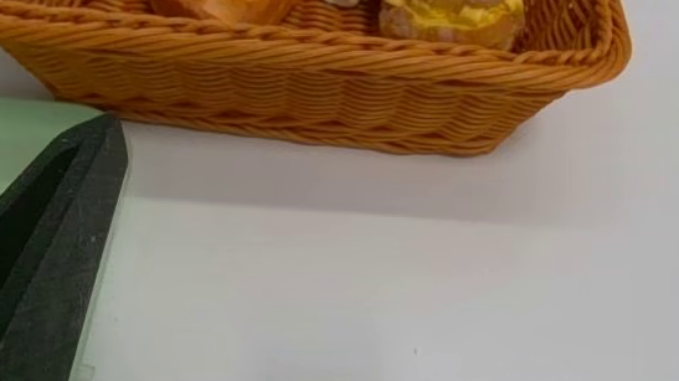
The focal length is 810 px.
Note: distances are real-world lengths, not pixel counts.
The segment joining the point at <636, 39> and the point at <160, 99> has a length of 12 in.
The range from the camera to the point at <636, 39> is 19 in.
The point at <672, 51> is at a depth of 19 in.
